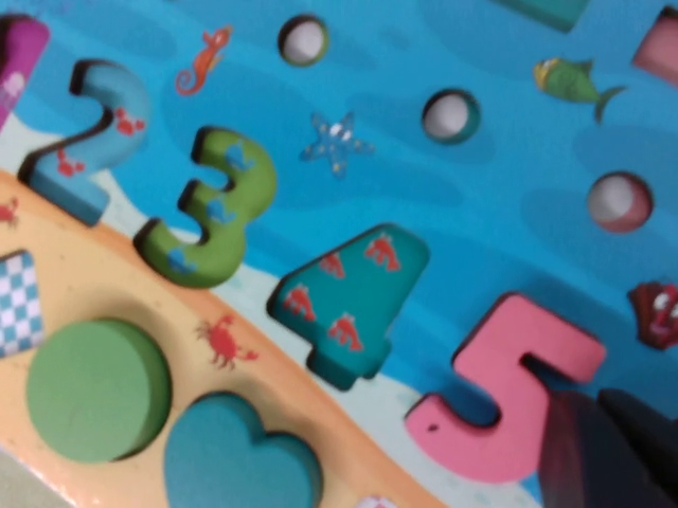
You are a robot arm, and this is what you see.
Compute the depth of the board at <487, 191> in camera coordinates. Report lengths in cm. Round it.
Around 13 cm.
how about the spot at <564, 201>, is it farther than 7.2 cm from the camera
yes
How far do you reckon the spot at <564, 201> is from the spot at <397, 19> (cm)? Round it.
Straight line: 5 cm.
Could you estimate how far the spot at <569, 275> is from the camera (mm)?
That's 124 mm.
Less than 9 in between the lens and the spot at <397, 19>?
yes
